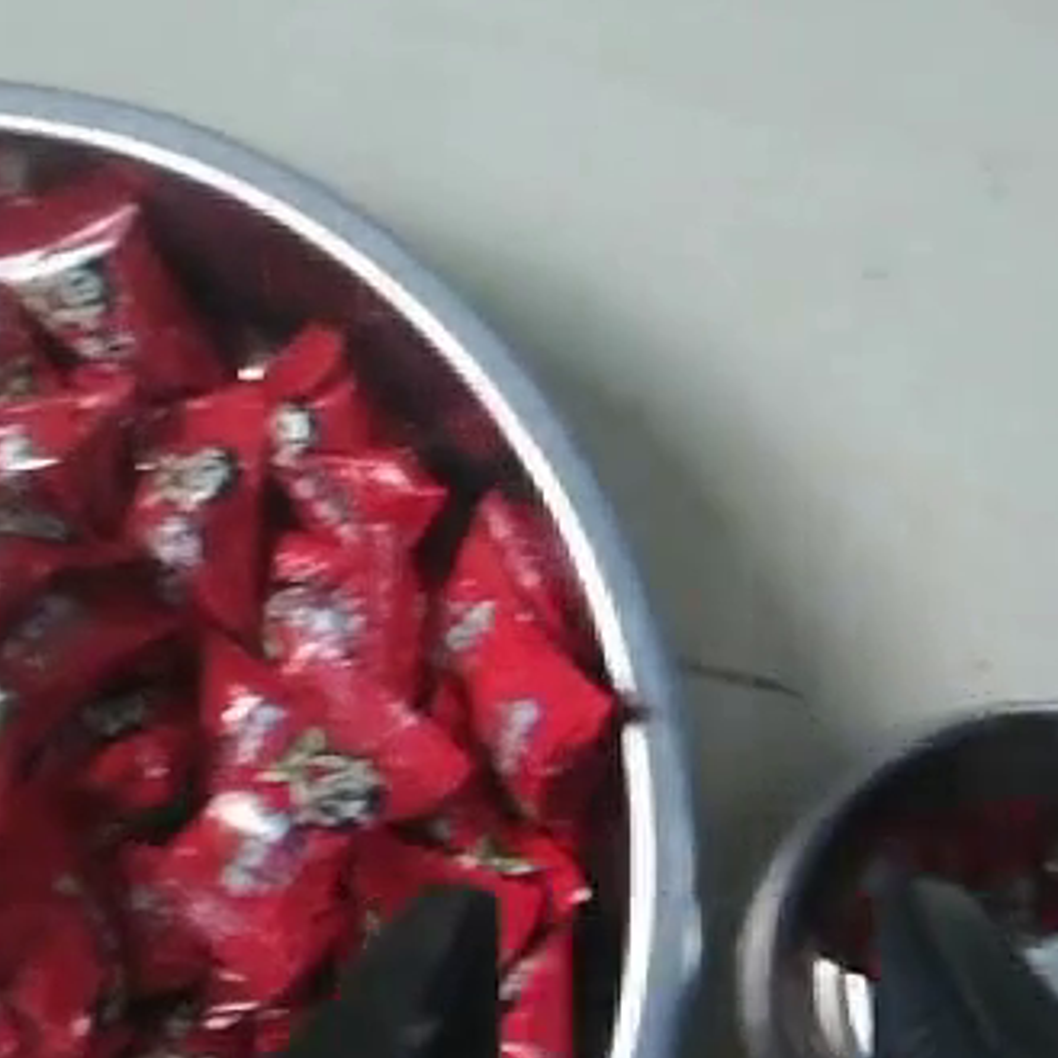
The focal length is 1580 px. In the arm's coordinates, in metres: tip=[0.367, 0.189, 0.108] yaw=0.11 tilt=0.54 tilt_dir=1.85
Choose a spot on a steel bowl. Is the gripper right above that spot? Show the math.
Steel bowl: pixel (268, 252)
Spot straight below the gripper: (729, 950)
Gap right in the picture ≈ -0.074 m
Gap up in the picture ≈ 0.100 m
Picture right, in the arm's axes = (cos(yaw), sin(yaw)) = (cos(0.11), sin(0.11)) = (0.994, 0.110)
Picture up, in the arm's axes = (-sin(yaw), cos(yaw)) = (-0.110, 0.994)
Move = gap right × picture right + gap up × picture up = -0.074 × (0.994, 0.110) + 0.100 × (-0.110, 0.994) = (-0.085, 0.091) m
New position = tip + move = (0.367, 0.189) + (-0.085, 0.091) = (0.282, 0.280) m
Distance to move = √((-0.085)² + 0.091²) = 0.125 m
Lined up (within 0.02 m)? 0.125 ≥ 0.02, so no
